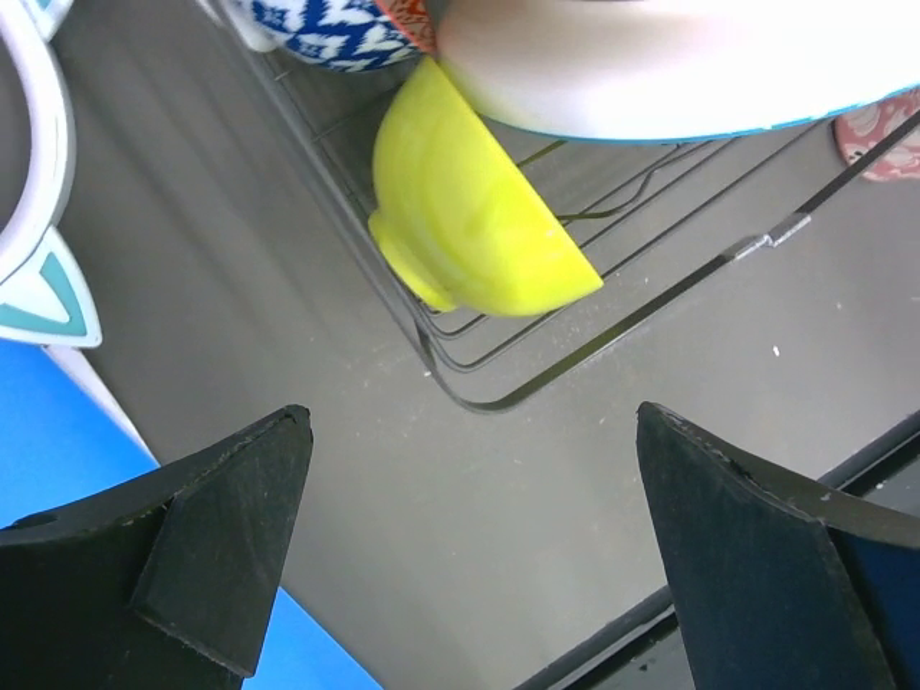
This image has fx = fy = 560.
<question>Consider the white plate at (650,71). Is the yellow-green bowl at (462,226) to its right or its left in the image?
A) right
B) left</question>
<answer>B</answer>
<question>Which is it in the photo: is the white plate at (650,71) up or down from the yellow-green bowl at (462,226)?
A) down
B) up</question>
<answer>B</answer>
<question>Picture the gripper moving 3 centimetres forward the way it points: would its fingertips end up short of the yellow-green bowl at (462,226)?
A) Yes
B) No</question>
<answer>A</answer>
